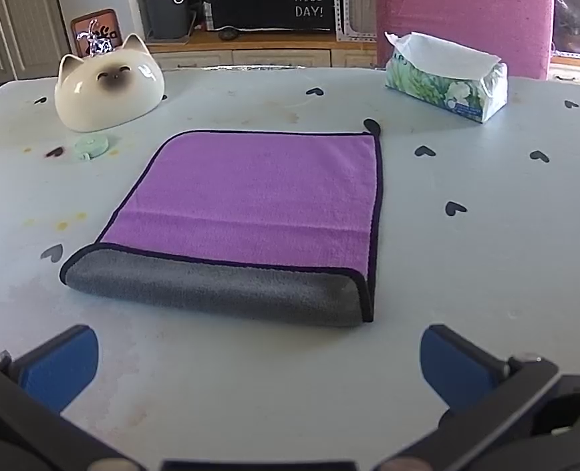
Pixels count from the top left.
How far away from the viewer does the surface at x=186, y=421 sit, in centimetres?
35.4 cm
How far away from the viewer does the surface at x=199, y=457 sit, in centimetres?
33.1 cm
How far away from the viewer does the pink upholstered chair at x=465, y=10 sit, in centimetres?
171.9 cm
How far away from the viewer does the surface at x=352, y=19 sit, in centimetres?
206.3 cm
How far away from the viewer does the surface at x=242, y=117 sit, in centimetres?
69.4 cm
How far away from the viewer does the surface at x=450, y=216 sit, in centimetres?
50.8 cm
